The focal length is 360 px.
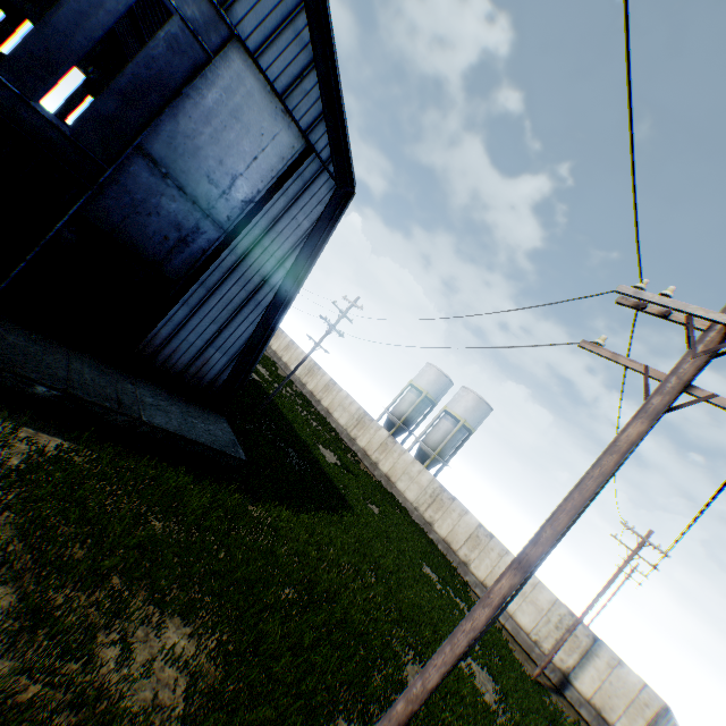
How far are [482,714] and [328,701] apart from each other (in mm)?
7612

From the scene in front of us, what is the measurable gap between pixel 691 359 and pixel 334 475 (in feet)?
68.2

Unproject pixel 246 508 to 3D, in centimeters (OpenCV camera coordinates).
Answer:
(-389, 488, 1214)

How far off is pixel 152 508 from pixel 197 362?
23.0 feet

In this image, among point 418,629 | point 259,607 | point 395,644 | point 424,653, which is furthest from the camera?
point 418,629

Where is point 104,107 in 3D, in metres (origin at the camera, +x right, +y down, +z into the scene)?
(-6.99, -6.93, 9.84)

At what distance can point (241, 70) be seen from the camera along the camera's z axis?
1125 centimetres

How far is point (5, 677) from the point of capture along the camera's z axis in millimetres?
4418

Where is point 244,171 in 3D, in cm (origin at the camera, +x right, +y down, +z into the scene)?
(-410, -662, 1257)

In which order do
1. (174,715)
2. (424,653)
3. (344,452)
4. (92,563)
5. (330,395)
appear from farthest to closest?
(330,395), (344,452), (424,653), (92,563), (174,715)

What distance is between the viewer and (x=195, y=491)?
10305 millimetres

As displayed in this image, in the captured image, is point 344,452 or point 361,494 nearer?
point 361,494

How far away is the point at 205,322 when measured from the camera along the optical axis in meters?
14.2

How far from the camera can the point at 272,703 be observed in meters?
6.66

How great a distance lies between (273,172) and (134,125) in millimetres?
4310

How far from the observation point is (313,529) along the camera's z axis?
14.2 m

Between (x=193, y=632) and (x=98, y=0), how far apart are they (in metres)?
14.6

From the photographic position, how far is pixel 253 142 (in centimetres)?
1232

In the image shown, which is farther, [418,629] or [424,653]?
[418,629]

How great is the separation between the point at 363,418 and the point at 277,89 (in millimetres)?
28857

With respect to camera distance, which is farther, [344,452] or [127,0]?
[344,452]

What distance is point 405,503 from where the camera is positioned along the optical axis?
99.0 ft

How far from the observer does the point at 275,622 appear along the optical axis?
8227 mm
